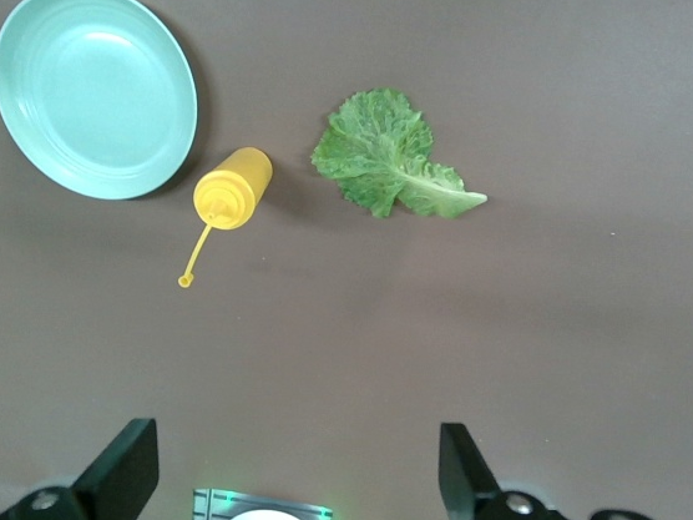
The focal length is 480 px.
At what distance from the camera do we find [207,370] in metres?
0.598

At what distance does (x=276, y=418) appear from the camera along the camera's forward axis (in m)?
0.622

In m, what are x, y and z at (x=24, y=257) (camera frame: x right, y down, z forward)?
(-0.374, -0.003, 0.546)

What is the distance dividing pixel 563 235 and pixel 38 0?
56.5 cm

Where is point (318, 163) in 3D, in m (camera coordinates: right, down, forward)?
(-0.028, -0.096, 0.481)

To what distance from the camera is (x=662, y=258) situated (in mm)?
533

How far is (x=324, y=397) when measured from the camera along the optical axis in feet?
1.996

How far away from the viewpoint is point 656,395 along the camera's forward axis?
599mm

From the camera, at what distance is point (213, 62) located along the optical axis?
46.7 centimetres

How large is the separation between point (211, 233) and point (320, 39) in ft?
0.765

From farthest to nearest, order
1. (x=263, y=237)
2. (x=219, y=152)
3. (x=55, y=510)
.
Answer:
(x=263, y=237)
(x=219, y=152)
(x=55, y=510)

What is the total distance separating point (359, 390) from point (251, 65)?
39.5 centimetres

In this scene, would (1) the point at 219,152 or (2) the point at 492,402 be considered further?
(2) the point at 492,402

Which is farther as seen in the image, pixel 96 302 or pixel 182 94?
pixel 96 302

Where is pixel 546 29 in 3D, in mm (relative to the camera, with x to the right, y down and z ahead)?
(187, -216, 452)

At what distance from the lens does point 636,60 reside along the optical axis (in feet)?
1.513

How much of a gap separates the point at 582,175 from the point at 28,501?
20.71 inches

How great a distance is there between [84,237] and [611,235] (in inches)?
22.97

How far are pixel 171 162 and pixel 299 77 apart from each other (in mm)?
154

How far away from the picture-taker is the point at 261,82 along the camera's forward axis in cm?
47.4

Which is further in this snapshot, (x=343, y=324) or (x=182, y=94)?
(x=343, y=324)

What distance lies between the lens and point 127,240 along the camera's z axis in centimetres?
53.6

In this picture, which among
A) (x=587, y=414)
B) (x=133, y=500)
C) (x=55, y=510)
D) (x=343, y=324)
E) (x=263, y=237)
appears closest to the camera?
(x=55, y=510)
